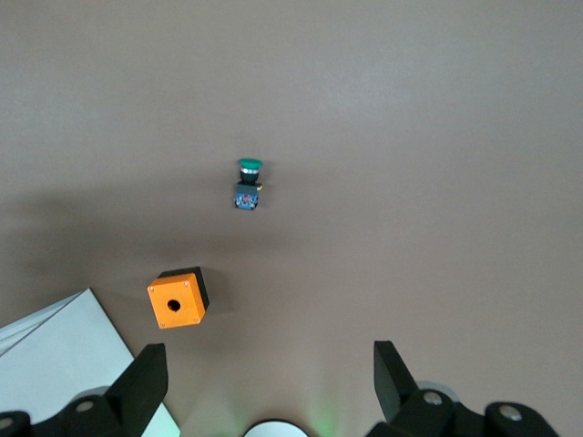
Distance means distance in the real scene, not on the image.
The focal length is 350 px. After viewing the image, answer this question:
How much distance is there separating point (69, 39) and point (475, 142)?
25.58 inches

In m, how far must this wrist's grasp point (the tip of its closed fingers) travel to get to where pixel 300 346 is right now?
0.532

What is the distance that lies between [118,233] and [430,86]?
1.863 ft

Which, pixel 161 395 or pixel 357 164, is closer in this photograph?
pixel 161 395

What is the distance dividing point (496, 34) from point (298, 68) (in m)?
0.296

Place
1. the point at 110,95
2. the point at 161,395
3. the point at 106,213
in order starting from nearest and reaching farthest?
1. the point at 161,395
2. the point at 110,95
3. the point at 106,213

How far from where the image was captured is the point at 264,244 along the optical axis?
2.009ft

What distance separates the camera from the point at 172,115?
558mm

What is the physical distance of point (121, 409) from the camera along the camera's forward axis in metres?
0.113

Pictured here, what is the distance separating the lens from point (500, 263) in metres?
0.610

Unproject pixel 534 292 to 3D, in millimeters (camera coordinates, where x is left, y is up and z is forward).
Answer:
(-429, -130, 623)

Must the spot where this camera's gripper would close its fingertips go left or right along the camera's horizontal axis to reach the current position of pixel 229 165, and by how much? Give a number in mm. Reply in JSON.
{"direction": "left", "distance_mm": 95}

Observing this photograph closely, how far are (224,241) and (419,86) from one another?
1.322 ft

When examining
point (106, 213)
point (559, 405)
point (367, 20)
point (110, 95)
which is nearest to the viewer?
point (367, 20)

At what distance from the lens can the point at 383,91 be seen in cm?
54.0

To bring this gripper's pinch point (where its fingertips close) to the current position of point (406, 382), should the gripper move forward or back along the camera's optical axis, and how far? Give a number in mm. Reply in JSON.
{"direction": "back", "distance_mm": 49}

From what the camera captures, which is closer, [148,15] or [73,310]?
[148,15]

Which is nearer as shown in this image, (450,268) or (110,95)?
(110,95)

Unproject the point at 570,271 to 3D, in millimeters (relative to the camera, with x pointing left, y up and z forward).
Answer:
(-485, -91, 611)

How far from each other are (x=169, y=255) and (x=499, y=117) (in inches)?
23.19

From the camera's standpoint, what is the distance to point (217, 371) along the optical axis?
685 mm

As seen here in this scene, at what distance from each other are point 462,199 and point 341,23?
1.108 ft

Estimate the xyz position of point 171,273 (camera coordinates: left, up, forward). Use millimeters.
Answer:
(215, -95, 622)

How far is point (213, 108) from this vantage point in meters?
0.554

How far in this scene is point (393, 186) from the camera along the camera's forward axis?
0.579 meters

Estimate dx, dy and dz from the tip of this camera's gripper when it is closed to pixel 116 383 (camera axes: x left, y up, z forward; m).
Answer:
(0.048, 0.005, -0.047)

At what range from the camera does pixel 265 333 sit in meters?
0.659
